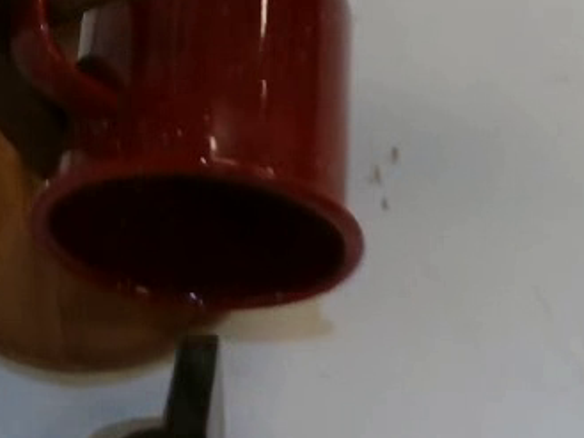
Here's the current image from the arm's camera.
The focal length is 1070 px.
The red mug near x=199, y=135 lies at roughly 0.282 metres from the camera.
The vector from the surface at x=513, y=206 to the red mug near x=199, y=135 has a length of 0.163 metres.
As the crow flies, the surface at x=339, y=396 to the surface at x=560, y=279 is 0.090 metres.
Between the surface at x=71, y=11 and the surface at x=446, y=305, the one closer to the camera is the surface at x=71, y=11.
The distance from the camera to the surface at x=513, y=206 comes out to 0.404 metres.
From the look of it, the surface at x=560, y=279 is 0.393 metres from the camera.
